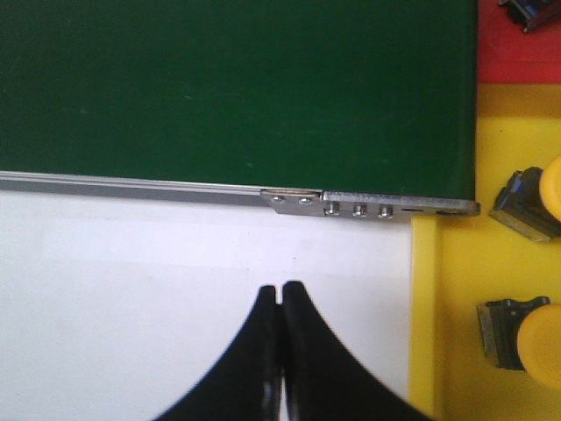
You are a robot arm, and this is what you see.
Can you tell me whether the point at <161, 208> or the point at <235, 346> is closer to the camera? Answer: the point at <235, 346>
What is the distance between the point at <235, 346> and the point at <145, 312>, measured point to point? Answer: 23.7 centimeters
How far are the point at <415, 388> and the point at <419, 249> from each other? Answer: 7.7 centimeters
